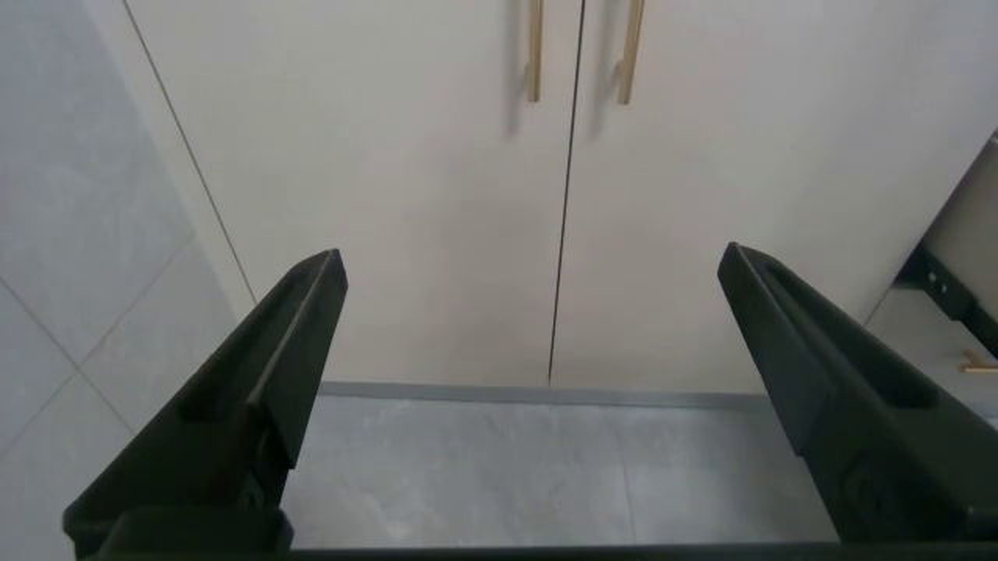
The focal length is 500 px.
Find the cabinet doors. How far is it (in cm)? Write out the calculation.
Location: (704, 234)
Edges: (571, 197), (947, 197)
Size in the image = 947 - 571 = 376 px
Physical size ≈ 39.4 cm
Depth = focal length · physical size / size in the image = 500 · 39.4 / 376 = 52.4 cm
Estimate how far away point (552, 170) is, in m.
0.529
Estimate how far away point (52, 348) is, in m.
0.432
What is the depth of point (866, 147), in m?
0.489
